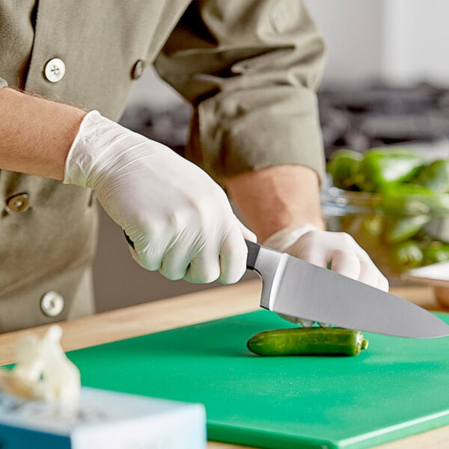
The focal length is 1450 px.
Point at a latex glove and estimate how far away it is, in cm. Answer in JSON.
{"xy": [160, 203], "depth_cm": 126.8}
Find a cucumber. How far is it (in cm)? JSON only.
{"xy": [307, 342], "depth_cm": 129.1}
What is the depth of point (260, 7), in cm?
165.2
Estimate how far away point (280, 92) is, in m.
1.656
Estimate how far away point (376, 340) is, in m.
1.356
